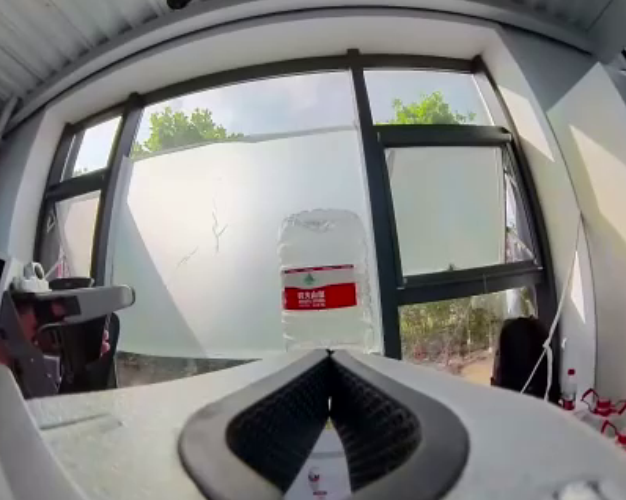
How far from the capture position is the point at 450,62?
1.21 meters

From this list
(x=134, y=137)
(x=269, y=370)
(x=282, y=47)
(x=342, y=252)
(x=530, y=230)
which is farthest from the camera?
(x=134, y=137)

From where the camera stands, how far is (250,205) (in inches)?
48.51

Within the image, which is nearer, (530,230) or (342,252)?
(342,252)

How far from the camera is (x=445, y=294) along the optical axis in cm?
101.2

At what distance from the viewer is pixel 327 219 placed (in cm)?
57.4

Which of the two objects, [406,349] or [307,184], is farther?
[307,184]

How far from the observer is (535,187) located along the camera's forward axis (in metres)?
0.97

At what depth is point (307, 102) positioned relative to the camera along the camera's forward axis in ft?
4.24

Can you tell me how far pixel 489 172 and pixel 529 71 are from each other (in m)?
0.68

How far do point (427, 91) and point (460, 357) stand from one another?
5.233 ft

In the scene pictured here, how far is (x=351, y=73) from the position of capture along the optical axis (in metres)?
1.20

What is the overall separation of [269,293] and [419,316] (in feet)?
2.42

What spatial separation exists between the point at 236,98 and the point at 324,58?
63.7 centimetres

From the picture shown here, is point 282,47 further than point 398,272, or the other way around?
point 282,47

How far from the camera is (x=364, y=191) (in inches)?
46.17

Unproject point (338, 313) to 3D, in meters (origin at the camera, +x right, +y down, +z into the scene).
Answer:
(0.058, 0.147, 0.539)

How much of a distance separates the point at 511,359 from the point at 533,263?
526 millimetres

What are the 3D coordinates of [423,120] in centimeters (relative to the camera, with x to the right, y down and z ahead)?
(65.4, -77.2, 120.8)

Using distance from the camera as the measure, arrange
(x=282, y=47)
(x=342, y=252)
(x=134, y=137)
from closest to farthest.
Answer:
(x=342, y=252)
(x=282, y=47)
(x=134, y=137)

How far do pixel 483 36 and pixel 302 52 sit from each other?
121.6cm

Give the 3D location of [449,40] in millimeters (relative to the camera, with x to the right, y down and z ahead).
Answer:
(858, -1353, 1058)

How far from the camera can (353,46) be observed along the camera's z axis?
1.20 meters
